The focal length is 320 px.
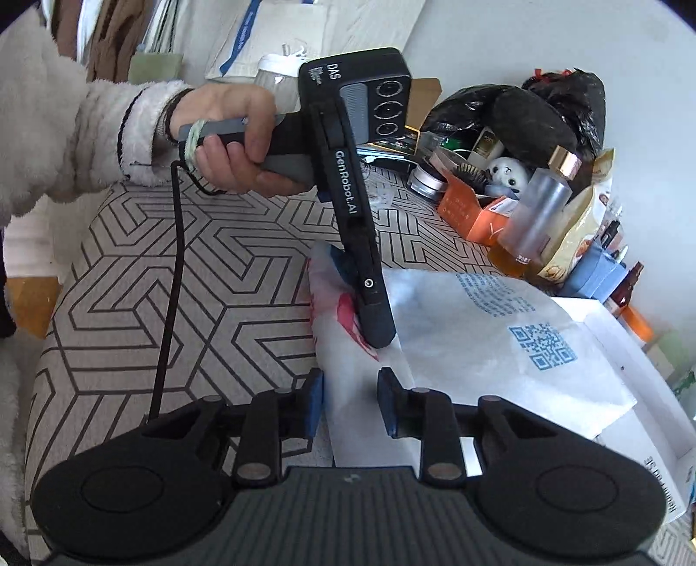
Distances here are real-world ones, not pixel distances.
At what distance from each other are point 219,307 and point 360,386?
99 mm

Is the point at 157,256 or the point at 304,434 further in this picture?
the point at 157,256

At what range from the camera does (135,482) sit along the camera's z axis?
0.044 metres

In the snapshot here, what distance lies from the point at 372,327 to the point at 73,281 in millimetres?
195

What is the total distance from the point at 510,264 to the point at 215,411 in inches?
15.76

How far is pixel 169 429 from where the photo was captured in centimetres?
6.8

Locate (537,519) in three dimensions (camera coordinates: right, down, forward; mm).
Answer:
(30, 35, 37)

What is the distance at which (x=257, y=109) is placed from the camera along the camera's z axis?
0.605 feet

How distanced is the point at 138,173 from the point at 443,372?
298mm

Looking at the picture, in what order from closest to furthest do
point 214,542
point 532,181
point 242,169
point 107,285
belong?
point 214,542 → point 107,285 → point 242,169 → point 532,181

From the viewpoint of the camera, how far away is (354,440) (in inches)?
5.25

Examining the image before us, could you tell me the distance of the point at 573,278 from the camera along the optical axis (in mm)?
377

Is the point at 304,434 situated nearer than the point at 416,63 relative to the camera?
Yes

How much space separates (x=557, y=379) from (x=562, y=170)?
280 millimetres

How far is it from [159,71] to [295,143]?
67.9 centimetres

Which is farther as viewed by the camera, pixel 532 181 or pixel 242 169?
pixel 532 181

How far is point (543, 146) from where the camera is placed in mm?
358

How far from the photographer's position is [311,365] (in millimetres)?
183

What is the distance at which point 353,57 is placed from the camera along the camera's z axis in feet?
0.546

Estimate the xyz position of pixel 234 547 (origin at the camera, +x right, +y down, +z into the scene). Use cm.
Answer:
(-1.7, 3.6, 3.5)

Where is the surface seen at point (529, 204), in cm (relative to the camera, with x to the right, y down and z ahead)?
(22.9, -12.4, 35.8)

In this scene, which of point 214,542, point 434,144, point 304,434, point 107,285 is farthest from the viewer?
point 434,144

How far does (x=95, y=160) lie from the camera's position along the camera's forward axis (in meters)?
0.212
